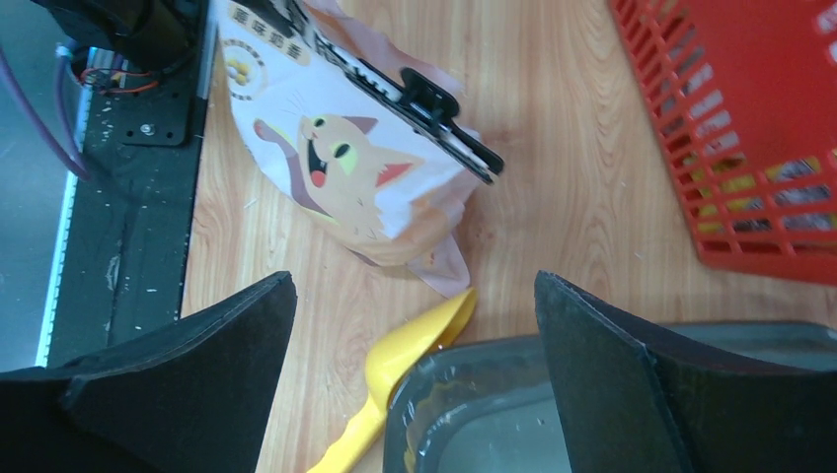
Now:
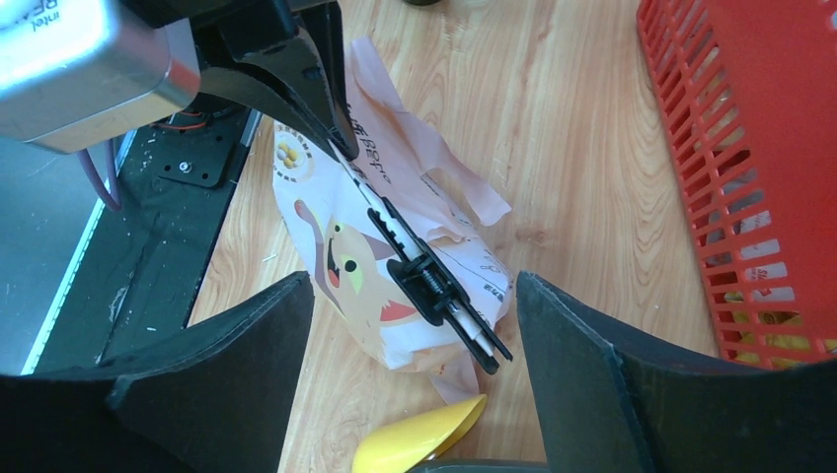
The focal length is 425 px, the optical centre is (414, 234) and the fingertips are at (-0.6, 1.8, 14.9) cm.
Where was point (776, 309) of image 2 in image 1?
[725, 157]
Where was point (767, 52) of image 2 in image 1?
out of view
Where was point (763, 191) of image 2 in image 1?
[703, 46]
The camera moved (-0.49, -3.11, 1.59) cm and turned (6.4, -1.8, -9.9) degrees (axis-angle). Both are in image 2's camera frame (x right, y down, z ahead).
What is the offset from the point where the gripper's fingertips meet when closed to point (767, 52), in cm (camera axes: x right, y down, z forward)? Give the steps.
Same point in image 1: out of view, so can't triangulate
Estimated depth ≈ 24.6 cm
Right of the camera ≈ 20.7 cm
Down from the camera ≈ -10.7 cm
From the fingertips = (right, down, depth) - fingertips = (20.7, -10.7, 24.6) - (-0.6, 1.8, 14.9) = (21.3, -12.5, 9.7) cm
If I closed now, would that point be between the fingertips? no
